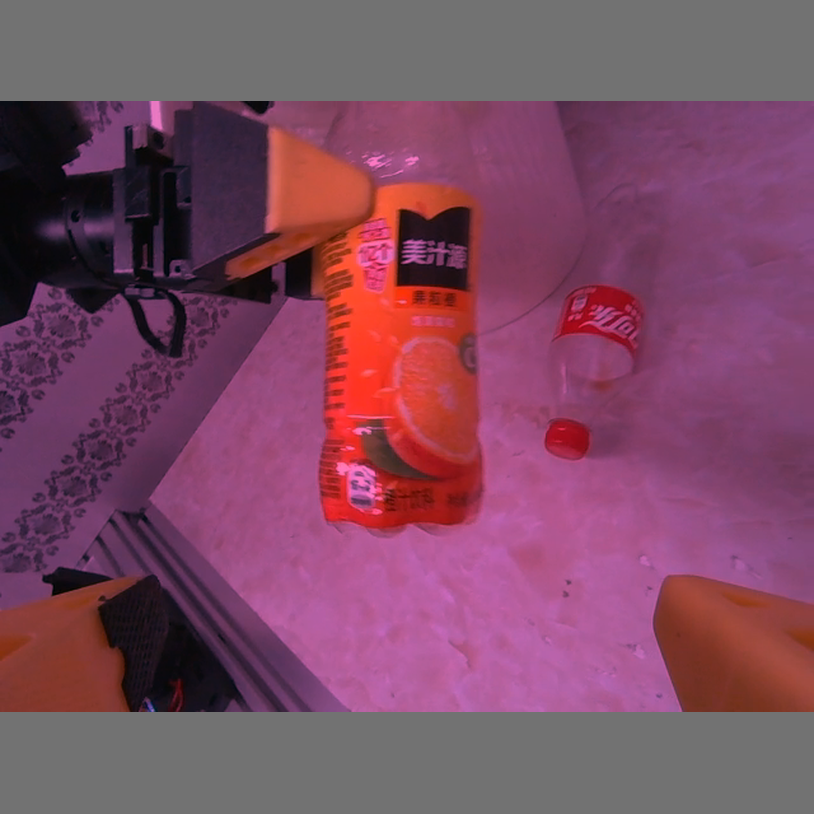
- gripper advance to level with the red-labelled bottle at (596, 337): 11 inches
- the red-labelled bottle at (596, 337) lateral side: right
